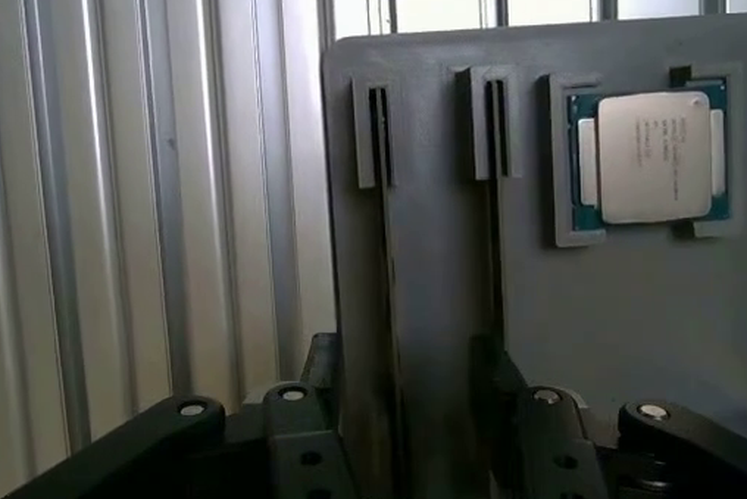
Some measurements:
Question: Hey, how wide's the processor chip located at (x=652, y=134) (centimetres)?
Answer: around 3.8 centimetres

Question: the depth at the processor chip located at (x=652, y=134) (centimetres)?
Answer: around 18.6 centimetres

